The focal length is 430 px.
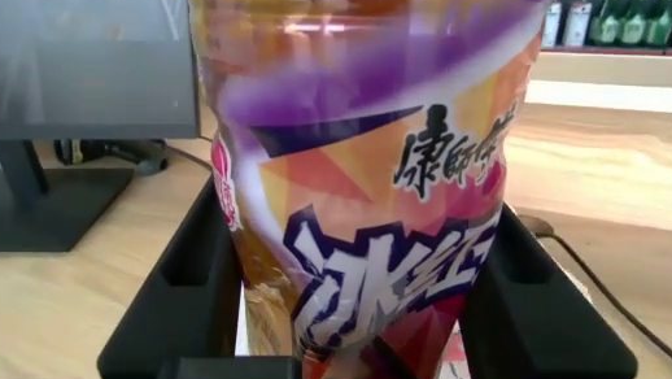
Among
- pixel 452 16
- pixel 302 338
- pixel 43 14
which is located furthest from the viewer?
pixel 43 14

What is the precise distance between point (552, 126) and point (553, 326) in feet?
1.464

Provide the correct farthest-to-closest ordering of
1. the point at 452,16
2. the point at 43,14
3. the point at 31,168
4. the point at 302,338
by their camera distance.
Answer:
the point at 31,168 → the point at 43,14 → the point at 302,338 → the point at 452,16

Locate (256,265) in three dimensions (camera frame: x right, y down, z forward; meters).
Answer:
(-0.016, 0.015, 0.082)

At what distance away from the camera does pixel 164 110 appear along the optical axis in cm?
43.9

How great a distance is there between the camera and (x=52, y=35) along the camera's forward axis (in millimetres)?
421

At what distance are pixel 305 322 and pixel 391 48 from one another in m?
0.054

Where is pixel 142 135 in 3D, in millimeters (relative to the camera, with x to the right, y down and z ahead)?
(-211, -58, 446)

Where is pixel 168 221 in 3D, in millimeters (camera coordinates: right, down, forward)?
(-200, 38, 493)

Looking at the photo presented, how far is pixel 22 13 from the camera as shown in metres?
0.415

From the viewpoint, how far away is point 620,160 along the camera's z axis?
46.0cm

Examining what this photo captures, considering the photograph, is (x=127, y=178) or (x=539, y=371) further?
(x=127, y=178)

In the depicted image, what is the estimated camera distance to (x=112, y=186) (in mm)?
537

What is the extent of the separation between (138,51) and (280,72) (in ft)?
1.428

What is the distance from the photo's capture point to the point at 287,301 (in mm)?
83

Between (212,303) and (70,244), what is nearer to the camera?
(212,303)

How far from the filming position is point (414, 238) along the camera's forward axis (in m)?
0.073

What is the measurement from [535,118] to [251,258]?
0.456m

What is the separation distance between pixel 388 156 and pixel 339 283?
2.6 centimetres

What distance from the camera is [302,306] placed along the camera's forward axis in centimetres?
8.2

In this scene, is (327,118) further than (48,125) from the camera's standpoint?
No

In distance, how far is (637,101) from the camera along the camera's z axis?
0.347m

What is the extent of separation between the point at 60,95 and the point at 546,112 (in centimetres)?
52.1
